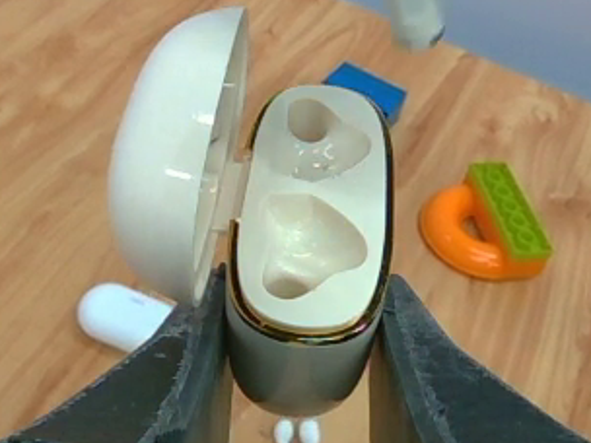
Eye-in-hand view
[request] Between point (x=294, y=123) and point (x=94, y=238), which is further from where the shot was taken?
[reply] point (x=94, y=238)
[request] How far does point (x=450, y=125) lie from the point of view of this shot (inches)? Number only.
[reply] 29
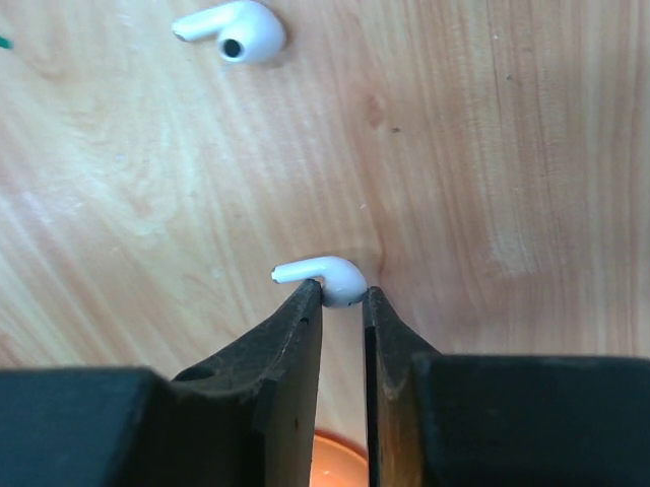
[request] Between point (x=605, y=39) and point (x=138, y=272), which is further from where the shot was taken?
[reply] point (x=138, y=272)
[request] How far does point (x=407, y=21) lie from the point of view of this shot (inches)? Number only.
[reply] 5
